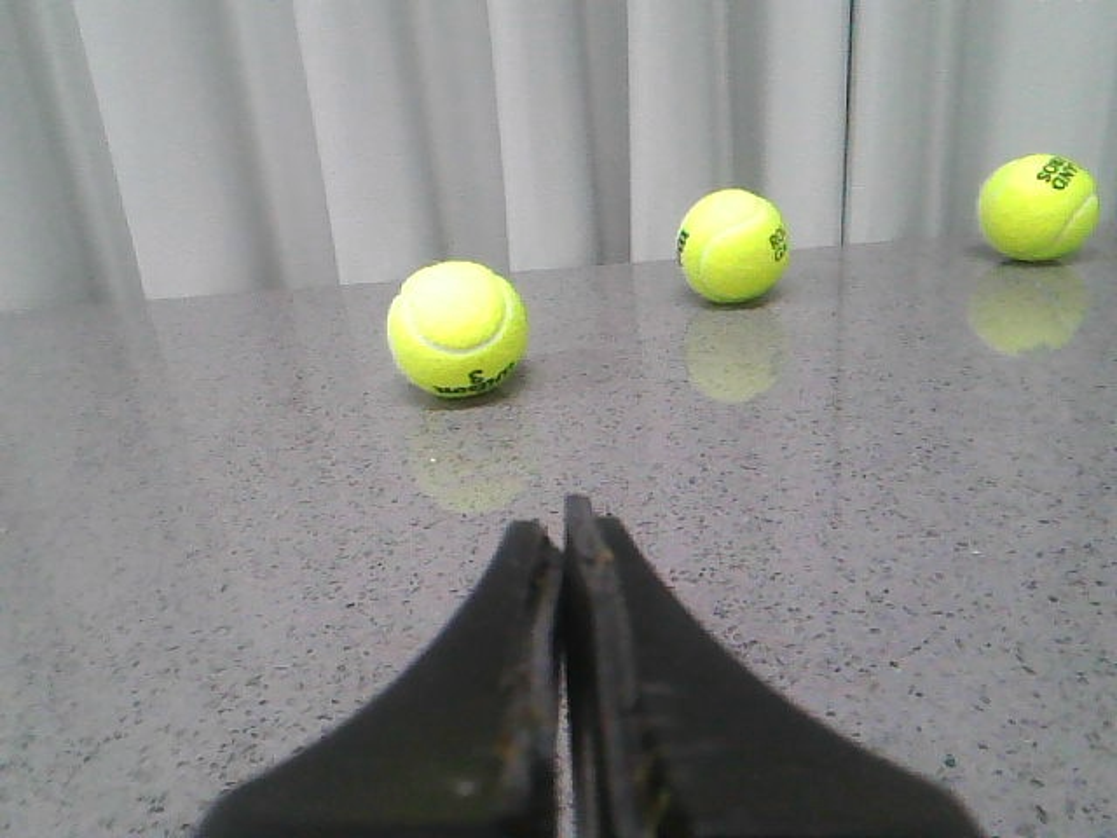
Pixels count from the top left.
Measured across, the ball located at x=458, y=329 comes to 6.8 cm.
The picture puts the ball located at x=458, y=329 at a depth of 39.6 cm.
